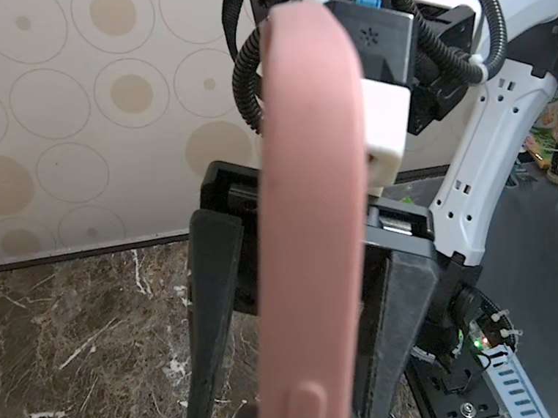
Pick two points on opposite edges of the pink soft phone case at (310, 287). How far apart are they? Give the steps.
Real size ~ 1.2 cm
Opposite edges: (259, 286), (359, 288)
Apparent size = sqrt((359 - 259)**2 + (288 - 286)**2) = 100 px
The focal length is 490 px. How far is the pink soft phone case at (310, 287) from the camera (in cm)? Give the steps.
Distance = focal length * real size / apparent size = 490 * 1.2 / 100 = 5.9 cm
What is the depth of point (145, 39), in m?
0.674
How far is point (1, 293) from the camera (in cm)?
69.3
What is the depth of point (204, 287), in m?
0.181
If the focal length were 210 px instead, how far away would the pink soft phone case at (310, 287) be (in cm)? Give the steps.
Distance = focal length * real size / apparent size = 210 * 1.2 / 100 = 2.5 cm
